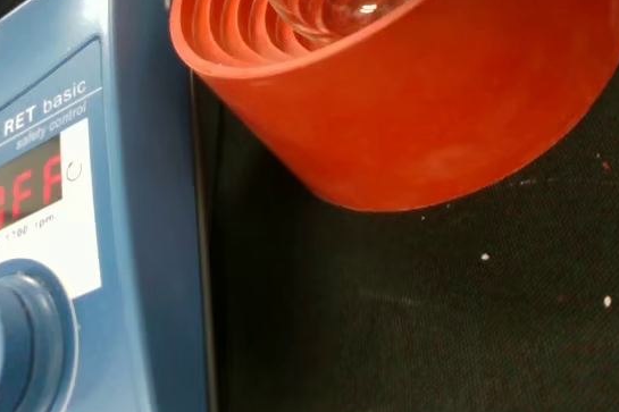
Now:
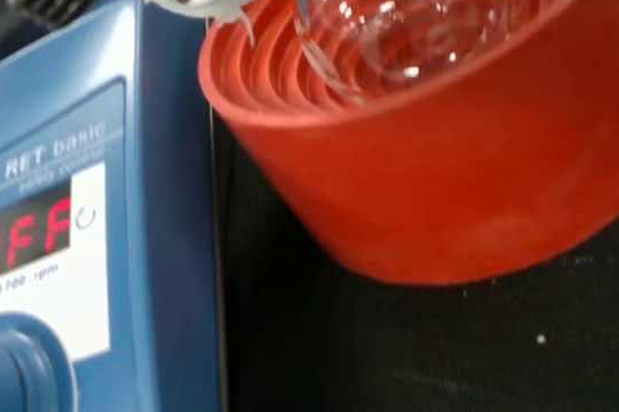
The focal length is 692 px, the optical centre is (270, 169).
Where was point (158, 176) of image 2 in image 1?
[136, 129]
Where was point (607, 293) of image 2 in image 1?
[546, 212]
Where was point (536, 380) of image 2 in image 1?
[479, 294]
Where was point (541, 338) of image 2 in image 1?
[485, 256]
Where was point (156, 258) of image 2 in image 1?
[136, 205]
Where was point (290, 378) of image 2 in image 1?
[272, 300]
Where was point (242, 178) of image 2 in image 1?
[231, 117]
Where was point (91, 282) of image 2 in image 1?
[82, 229]
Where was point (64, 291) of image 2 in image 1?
[60, 238]
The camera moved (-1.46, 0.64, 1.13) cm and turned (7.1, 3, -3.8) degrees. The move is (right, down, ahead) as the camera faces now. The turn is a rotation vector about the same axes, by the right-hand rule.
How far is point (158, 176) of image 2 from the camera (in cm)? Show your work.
Match in image 1: (136, 129)
Lens distortion: small
Without the rotation = (136, 129) rotated by (-7.1, -3, 3.8) degrees = (98, 205)
Disparity in x = 98 − 158 = -60 px
Pixels from centre = 98 − 270 = -172 px
Depth = (focal length × move right − pixels from centre × move ahead) / disparity = (692 × (-1.46) − (-172) × 1.13) / (-60) = (-1010.32 − (-194.36)) / (-60) = -815.96 / (-60) = 13.6 cm
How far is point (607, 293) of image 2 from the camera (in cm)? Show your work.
Match in image 1: (546, 212)
Lens distortion: small
Without the rotation = (546, 212) rotated by (-7.1, -3, 3.8) degrees = (503, 315)
Disparity in x = 503 − 607 = -104 px
Pixels from centre = 503 − 270 = 233 px
Depth = (focal length × move right − pixels from centre × move ahead) / disparity = (692 × (-1.46) − 233 × 1.13) / (-104) = (-1010.32 − 263.29) / (-104) = -1273.61 / (-104) = 12.2 cm
